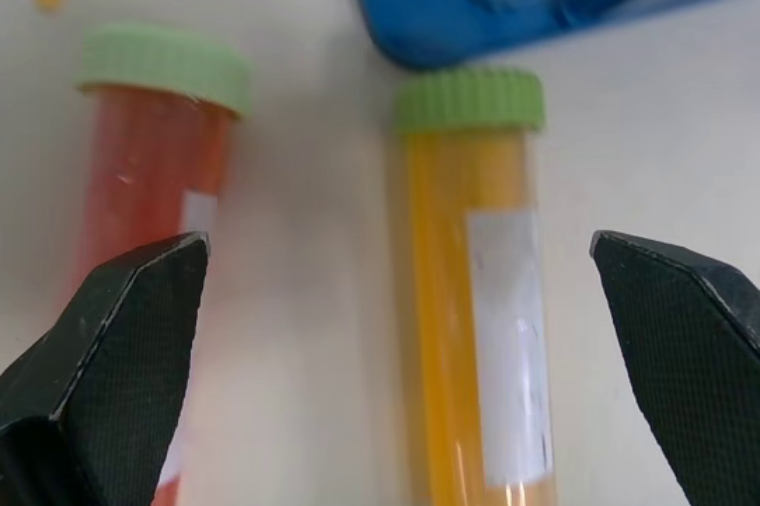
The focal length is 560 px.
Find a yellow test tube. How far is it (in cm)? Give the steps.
Location: (466, 124)
Endpoints: (417, 306), (542, 302)
Span in pixels = sqrt((542 - 417)^2 + (306 - 302)^2) = 125 px
Actual span: about 2.7 cm
Depth = focal length * actual span / span in pixels = 560 * 2.7 / 125 = 12.1 cm
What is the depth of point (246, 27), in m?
0.134
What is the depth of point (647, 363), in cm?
8.3
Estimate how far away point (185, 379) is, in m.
0.088
